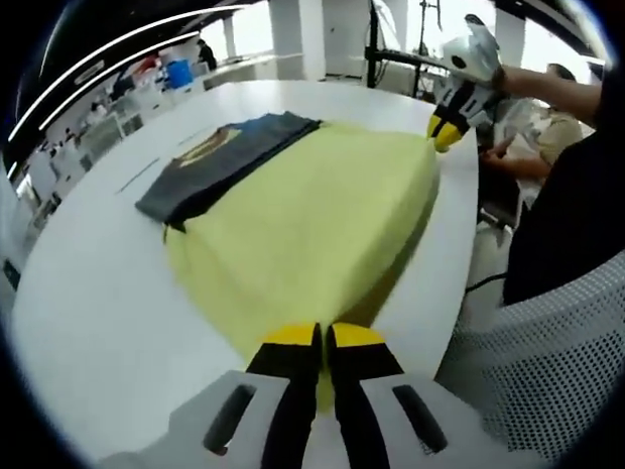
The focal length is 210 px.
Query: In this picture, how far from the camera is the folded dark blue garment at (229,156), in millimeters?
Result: around 311 millimeters
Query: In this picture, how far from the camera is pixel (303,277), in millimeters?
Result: around 166 millimeters
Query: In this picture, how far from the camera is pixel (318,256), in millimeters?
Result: around 176 millimeters
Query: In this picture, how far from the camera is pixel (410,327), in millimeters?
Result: around 140 millimeters
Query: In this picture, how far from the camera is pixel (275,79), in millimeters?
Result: around 2511 millimeters
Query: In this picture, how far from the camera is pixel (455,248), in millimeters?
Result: around 178 millimeters
